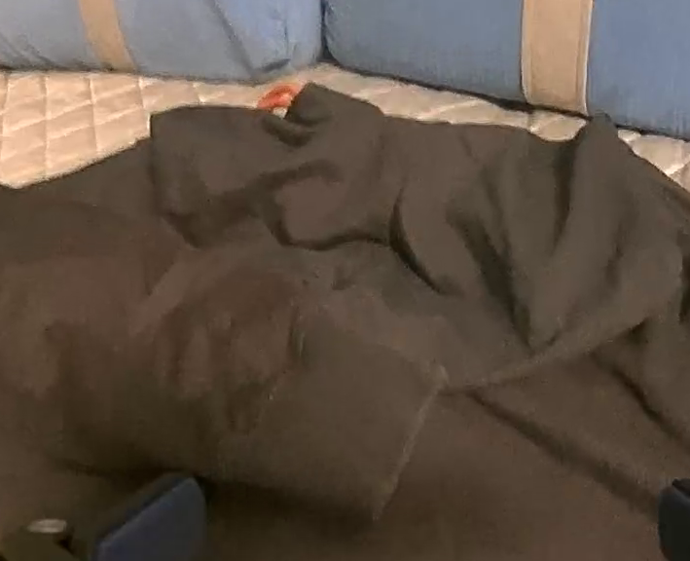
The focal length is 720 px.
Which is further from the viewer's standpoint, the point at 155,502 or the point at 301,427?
the point at 301,427

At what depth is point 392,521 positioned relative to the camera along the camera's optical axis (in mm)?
269

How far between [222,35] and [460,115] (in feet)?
0.656

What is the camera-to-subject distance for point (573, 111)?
17.90 inches

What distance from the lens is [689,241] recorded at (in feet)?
1.087

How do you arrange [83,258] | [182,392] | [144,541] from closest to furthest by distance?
[144,541] < [182,392] < [83,258]

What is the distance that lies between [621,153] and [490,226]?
0.078 meters

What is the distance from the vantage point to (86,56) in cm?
61.8

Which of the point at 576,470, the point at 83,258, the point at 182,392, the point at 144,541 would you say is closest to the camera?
the point at 144,541

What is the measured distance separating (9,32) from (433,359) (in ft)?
1.823

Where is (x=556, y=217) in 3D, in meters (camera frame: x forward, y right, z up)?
(0.338, 0.101, 0.031)

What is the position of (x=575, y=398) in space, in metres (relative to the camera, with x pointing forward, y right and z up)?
(0.292, 0.096, -0.050)

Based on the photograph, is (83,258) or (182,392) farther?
(83,258)

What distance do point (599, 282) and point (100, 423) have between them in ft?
0.767

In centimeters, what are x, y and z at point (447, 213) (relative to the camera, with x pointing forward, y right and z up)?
(37.1, 5.2, 3.4)

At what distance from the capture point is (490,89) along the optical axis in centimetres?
47.6

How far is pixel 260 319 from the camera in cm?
33.2

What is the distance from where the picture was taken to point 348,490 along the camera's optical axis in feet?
0.914

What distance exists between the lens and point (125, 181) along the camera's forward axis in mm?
456

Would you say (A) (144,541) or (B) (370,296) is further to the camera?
(B) (370,296)

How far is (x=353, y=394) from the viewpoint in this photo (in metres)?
0.309

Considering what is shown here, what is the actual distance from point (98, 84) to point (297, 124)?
283mm
